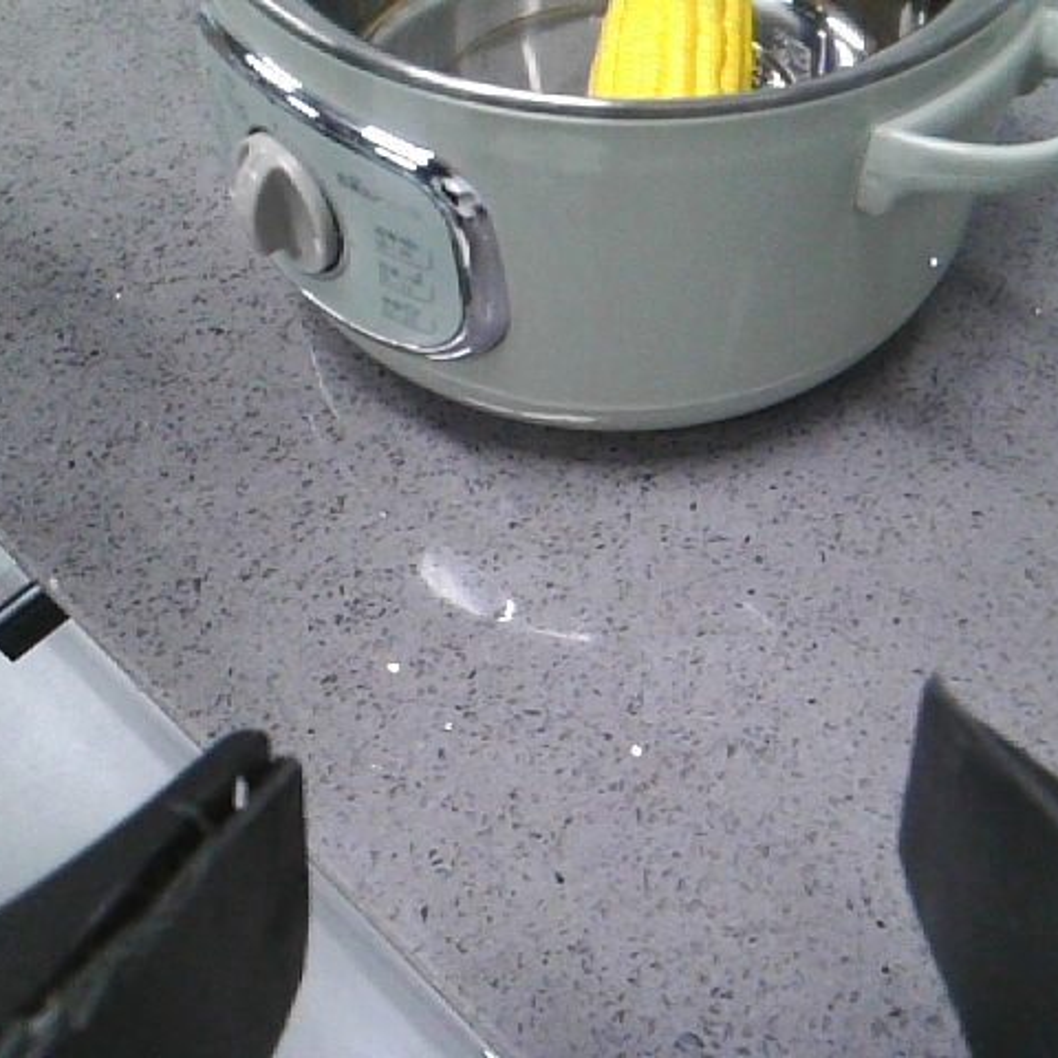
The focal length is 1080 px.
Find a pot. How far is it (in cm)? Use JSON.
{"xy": [649, 245], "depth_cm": 26.7}
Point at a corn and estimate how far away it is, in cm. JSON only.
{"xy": [684, 45], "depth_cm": 32.1}
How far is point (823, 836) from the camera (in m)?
0.286
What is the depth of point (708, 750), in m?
0.299
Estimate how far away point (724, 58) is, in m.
0.323
